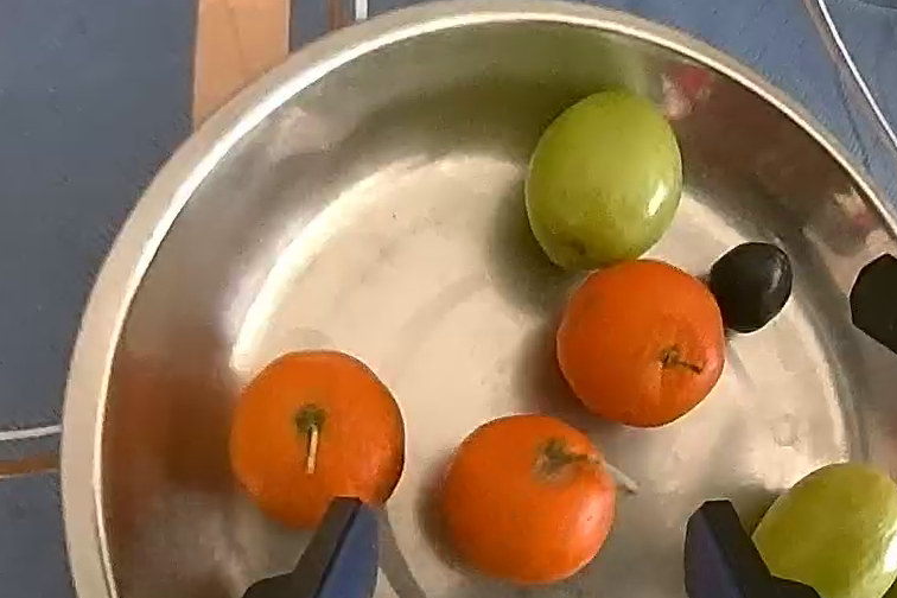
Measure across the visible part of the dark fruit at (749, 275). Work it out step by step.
True span ≈ 2.2 cm
Endpoints: (738, 247), (769, 320)
Apparent span = sqrt((769 - 738)^2 + (320 - 247)^2) = 79 px
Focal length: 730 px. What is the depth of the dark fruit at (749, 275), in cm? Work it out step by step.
Depth = focal length * true span / apparent span = 730 * 2.2 / 79 = 20.3 cm
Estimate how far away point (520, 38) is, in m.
0.180
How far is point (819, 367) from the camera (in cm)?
21.1
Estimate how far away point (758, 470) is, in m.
0.195
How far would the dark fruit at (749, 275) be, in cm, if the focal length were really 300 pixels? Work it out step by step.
Depth = focal length * true span / apparent span = 300 * 2.2 / 79 = 8.4 cm
